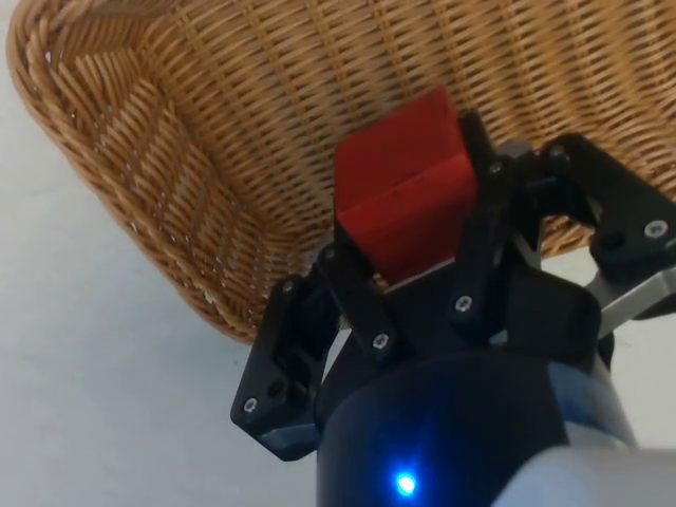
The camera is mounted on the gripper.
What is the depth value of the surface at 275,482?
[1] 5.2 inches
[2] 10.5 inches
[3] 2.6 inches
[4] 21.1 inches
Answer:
4
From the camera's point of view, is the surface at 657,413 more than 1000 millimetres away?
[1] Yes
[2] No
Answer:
2
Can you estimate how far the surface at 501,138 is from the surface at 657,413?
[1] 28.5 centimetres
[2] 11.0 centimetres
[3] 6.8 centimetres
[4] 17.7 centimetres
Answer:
1
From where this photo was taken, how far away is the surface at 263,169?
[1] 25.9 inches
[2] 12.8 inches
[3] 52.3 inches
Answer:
2
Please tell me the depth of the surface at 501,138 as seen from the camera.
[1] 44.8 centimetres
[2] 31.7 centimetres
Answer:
2
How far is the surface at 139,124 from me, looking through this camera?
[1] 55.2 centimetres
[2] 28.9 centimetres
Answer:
2
